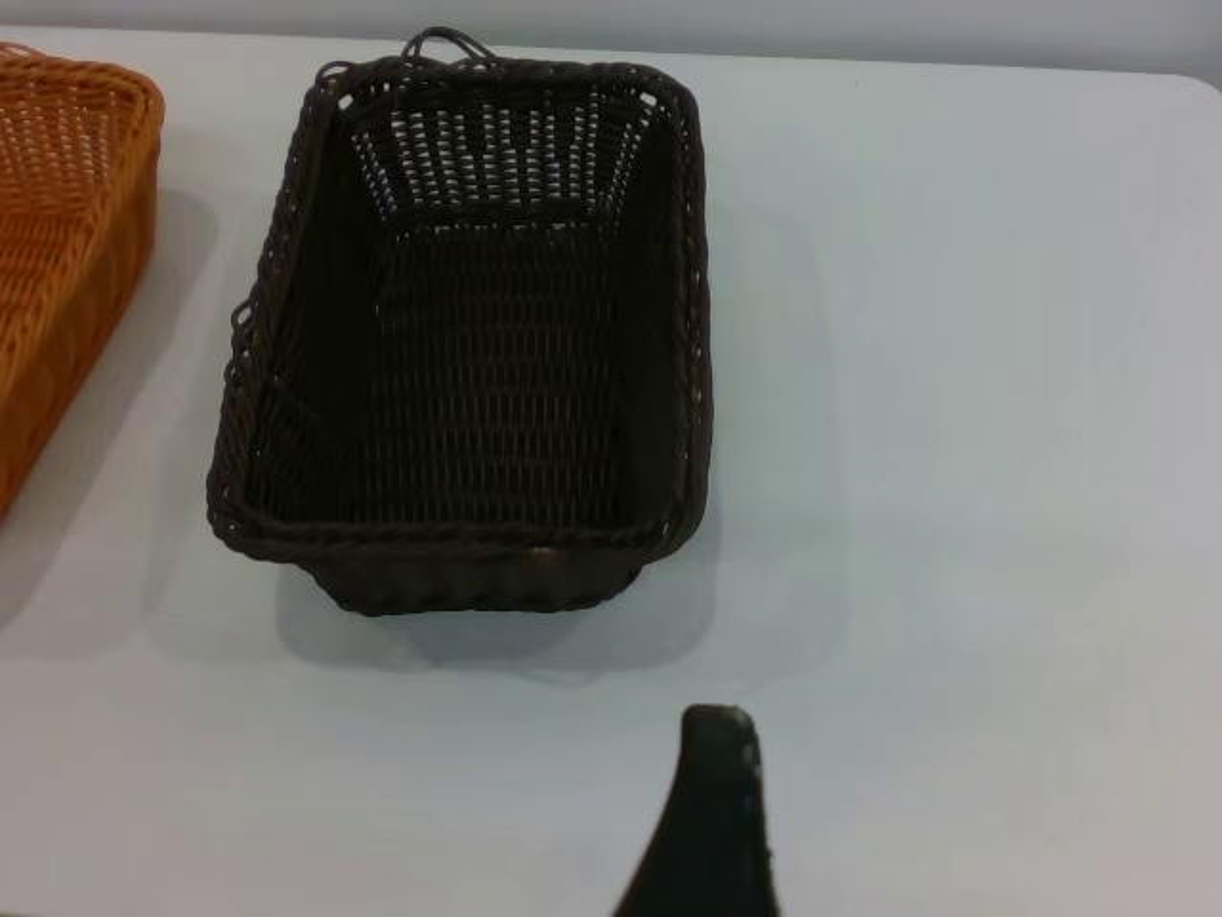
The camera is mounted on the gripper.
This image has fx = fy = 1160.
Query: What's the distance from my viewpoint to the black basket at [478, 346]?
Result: 59.9 cm
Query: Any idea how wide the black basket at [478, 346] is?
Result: 19.8 cm
